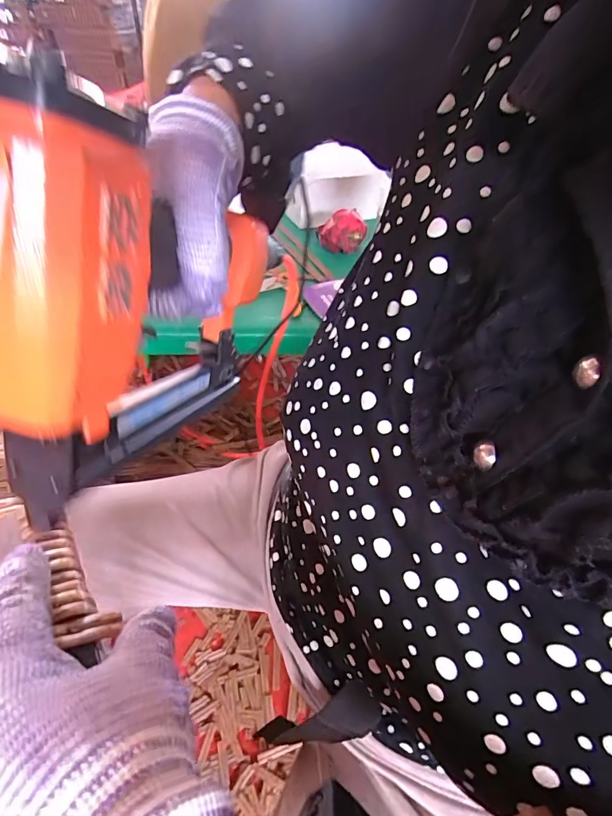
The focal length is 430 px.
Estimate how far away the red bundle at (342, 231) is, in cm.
72.6
